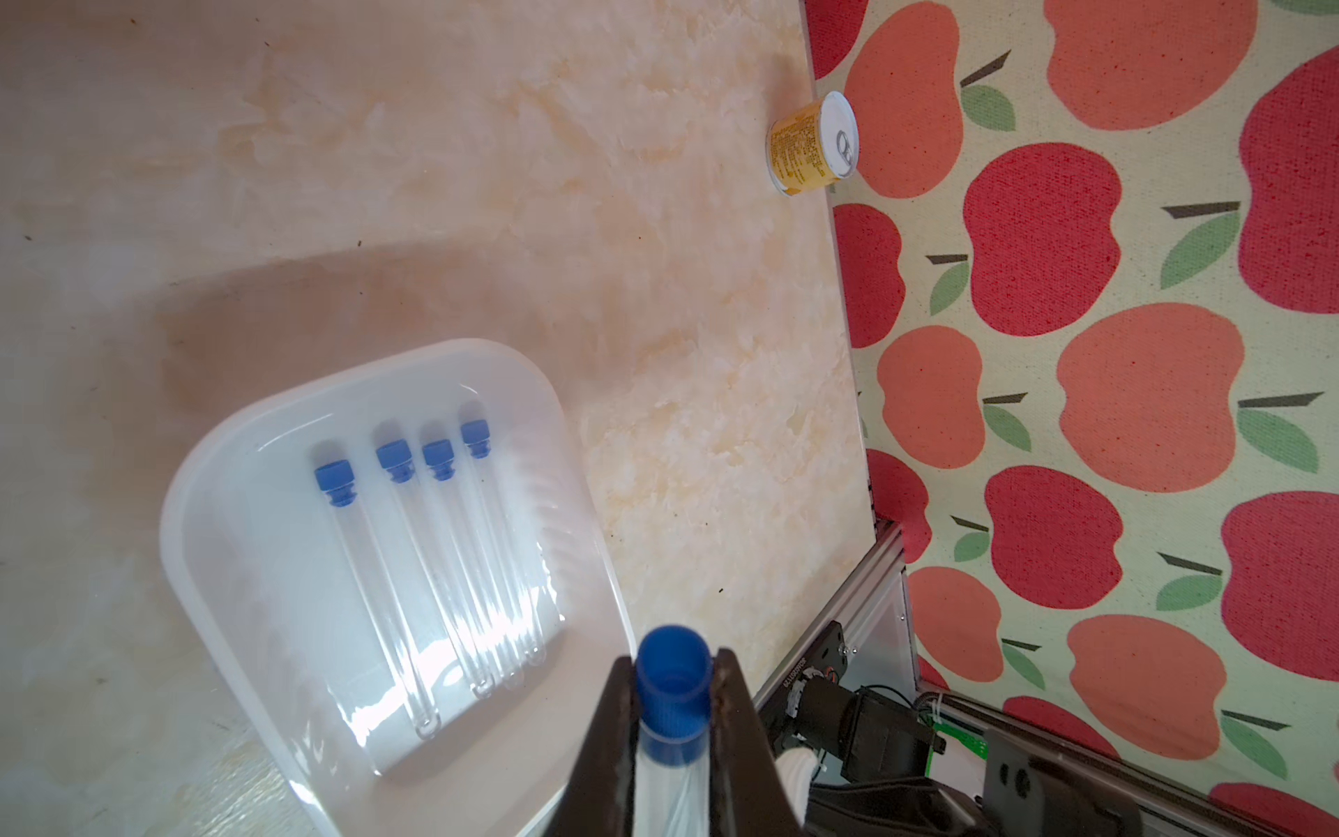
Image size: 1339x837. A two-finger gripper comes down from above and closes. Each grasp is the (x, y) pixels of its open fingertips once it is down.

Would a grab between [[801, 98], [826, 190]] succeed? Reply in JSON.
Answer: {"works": true}

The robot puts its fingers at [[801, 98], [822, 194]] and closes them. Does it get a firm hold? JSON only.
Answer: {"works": true}

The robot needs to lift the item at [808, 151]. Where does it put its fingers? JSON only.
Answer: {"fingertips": [[801, 97], [824, 193]]}

